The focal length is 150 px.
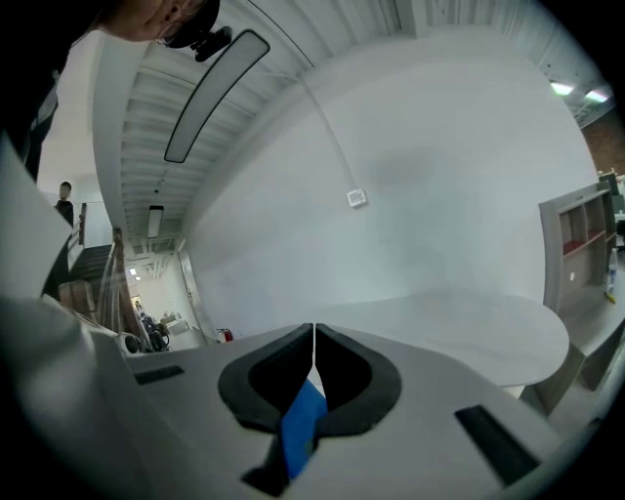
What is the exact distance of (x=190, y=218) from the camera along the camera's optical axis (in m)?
2.144

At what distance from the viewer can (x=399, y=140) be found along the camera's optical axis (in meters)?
0.639

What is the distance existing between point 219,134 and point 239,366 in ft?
6.454

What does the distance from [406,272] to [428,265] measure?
122 mm

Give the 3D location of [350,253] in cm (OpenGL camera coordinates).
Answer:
(21.7, -2.4, -86.8)

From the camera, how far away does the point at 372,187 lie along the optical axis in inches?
29.85

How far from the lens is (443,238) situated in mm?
606

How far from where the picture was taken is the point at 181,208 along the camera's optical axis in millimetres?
2172

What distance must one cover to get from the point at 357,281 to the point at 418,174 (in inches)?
27.28

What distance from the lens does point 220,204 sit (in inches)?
60.70

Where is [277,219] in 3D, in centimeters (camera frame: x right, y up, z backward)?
(-28.1, 23.6, -111.7)

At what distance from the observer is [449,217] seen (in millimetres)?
578

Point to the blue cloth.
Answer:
(302, 423)

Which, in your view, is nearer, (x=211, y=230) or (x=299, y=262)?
(x=299, y=262)

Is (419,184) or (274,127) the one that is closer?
(419,184)

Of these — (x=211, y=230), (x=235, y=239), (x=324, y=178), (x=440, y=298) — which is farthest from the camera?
(x=211, y=230)

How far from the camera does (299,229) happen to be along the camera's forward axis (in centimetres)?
102.8

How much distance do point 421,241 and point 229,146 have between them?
6.709 ft
